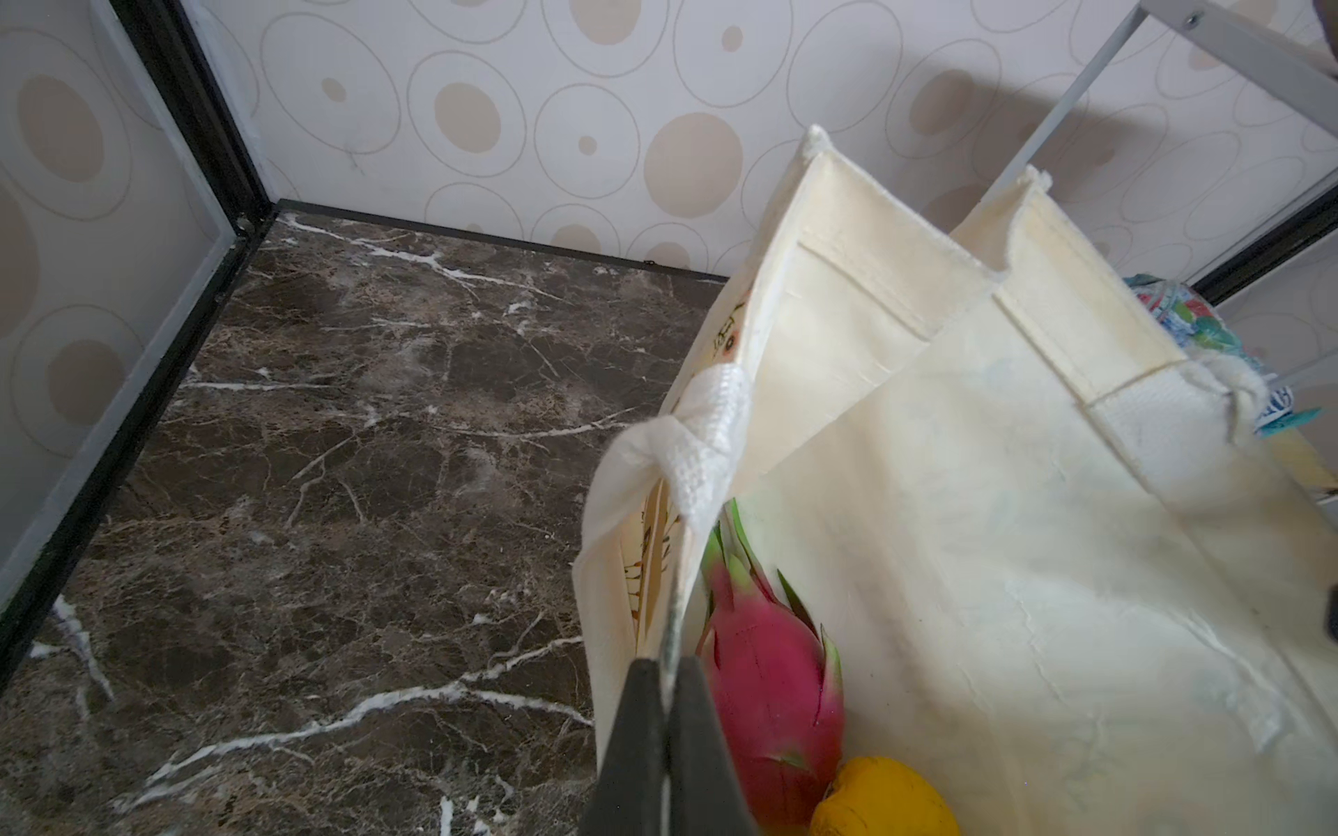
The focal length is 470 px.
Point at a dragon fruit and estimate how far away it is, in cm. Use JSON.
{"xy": [778, 657], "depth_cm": 26.5}
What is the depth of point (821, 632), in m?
0.270
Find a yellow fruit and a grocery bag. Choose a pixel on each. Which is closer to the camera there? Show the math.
Yellow fruit: pixel (880, 802), depth ≈ 22.8 cm
Grocery bag: pixel (1019, 503), depth ≈ 20.1 cm
Comparison: 20.1 < 22.8
Closer to the camera: grocery bag
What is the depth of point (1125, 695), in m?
0.193
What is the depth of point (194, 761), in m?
0.244
